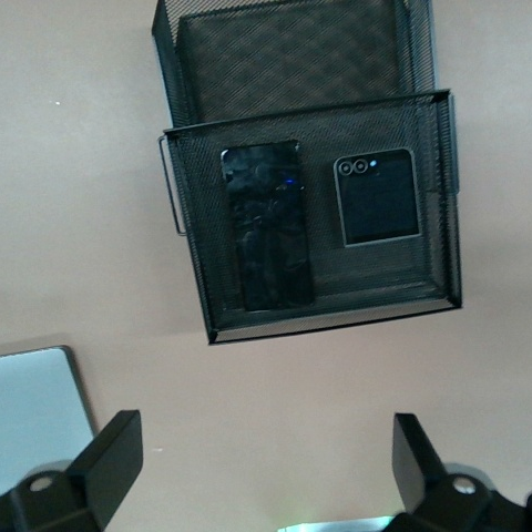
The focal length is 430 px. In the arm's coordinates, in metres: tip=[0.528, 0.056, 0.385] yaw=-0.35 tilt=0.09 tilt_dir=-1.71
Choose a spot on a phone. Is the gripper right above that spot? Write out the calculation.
Phone: pixel (261, 174)
Where the gripper would land: (280, 277)
Gap right in the image: about -0.017 m
Gap up in the image: about 0.095 m
Image right, in the arm's axes = (cos(yaw), sin(yaw)) = (cos(-0.35), sin(-0.35)) = (0.939, -0.343)
Image up, in the arm's axes = (-sin(yaw), cos(yaw)) = (0.343, 0.939)
Move = gap right * image right + gap up * image up = -0.017 * (0.939, -0.343) + 0.095 * (0.343, 0.939) = (0.017, 0.095) m
Target = tip + move = (0.528, 0.056) + (0.017, 0.095) = (0.545, 0.151) m
Distance to move = sqrt(0.017^2 + 0.095^2) = 0.097 m
Lined up (within 0.02 m)? 0.097 >= 0.02, so no
